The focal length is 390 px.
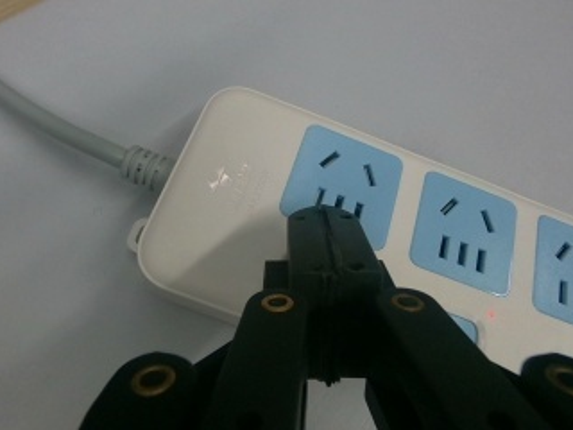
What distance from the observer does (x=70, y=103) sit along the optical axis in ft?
0.478

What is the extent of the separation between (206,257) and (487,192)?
3.74 inches

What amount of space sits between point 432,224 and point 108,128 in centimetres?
12.1

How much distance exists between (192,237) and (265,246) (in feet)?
0.068

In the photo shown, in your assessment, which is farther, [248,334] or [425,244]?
[425,244]

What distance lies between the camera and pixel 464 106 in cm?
18.3

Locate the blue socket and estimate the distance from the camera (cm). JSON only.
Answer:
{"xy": [342, 183], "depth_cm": 12.2}

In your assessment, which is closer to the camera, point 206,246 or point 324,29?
point 206,246

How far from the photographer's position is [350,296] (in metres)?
0.078

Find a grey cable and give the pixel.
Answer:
[18,108]

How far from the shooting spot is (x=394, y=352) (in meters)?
0.064

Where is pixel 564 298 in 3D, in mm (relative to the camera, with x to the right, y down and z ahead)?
(89, 27, 124)

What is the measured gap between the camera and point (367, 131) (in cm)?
16.7

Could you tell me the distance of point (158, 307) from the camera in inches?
5.01

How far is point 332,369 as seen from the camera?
8.2 cm

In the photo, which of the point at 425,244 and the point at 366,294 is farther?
the point at 425,244

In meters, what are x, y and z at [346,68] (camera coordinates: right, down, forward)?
(0.027, -0.066, 0.177)

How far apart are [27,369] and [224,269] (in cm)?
6.8

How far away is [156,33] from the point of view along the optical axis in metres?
0.164
